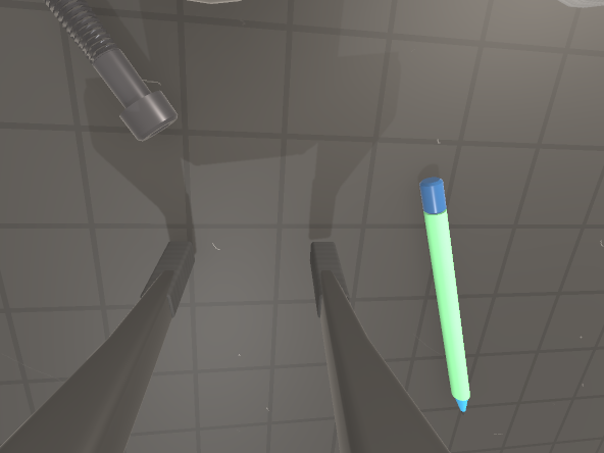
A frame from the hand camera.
[INFO] distance from fingertips to the pen at x=445, y=286 (metres): 0.09
[INFO] gripper line-up move for the bolt at x=106, y=57 (metres; positive means right and down): [-0.04, -0.07]
[INFO] gap fingertips the surface at x=579, y=49 (metres): 0.15
[INFO] Hand cam up/down from the gripper's centerline for the surface at x=590, y=260: down
[INFO] the surface at x=582, y=110 sideways correction (metres; count right as positive): 0.14
[INFO] hand lateral shift for the surface at x=590, y=260 (metres; count right as positive): 0.16
[INFO] Cam-frame fingertip up/down to face the surface at x=582, y=110: up
